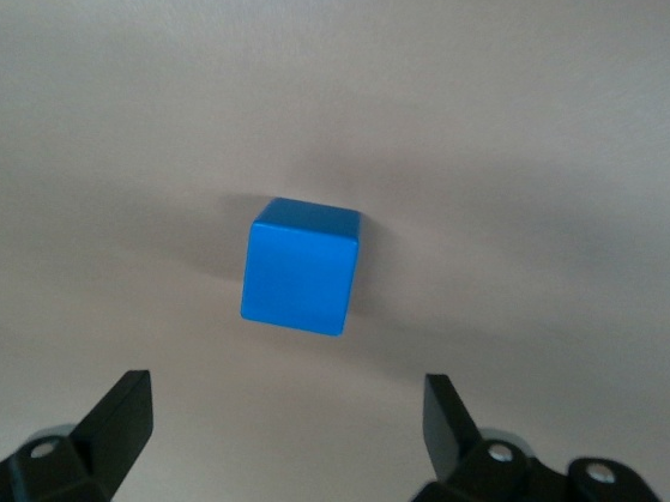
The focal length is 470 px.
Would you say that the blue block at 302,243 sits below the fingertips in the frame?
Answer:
no
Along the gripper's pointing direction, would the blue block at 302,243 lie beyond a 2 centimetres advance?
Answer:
yes
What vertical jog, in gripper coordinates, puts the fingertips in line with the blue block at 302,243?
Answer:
4.2 centimetres up
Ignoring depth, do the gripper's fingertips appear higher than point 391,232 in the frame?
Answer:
no
